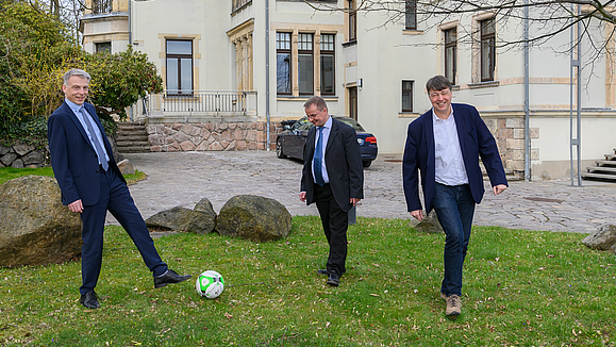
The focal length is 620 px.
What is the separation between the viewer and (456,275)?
202 inches

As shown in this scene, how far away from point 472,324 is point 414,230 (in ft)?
12.4

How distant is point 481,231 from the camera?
8.60 meters

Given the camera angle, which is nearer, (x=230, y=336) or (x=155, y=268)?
(x=230, y=336)

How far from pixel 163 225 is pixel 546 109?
39.5 ft

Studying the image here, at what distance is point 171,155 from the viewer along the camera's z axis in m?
23.0

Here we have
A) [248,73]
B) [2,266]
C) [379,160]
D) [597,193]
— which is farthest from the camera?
[248,73]

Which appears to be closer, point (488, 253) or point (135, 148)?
point (488, 253)

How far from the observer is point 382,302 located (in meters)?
5.34

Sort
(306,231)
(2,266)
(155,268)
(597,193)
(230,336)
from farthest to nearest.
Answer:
(597,193) → (306,231) → (2,266) → (155,268) → (230,336)

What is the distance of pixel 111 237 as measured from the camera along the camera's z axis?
8111 mm

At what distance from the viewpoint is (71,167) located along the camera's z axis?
16.2ft

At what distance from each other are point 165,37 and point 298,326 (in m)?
24.8

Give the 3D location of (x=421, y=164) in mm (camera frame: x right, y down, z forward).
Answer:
(960, -77, 5215)

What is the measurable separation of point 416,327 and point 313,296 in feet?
3.50

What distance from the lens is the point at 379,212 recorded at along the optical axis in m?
10.8

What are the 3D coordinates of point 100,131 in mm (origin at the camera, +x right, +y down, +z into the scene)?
(-1773, -359, 5223)

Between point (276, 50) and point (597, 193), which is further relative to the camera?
point (276, 50)

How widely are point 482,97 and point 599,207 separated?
284 inches

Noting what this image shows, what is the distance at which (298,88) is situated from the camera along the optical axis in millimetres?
26231

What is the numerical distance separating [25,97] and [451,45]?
1290cm

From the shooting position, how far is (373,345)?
4.46 metres

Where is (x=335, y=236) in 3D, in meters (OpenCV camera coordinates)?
(0.27, 0.61, 5.99)
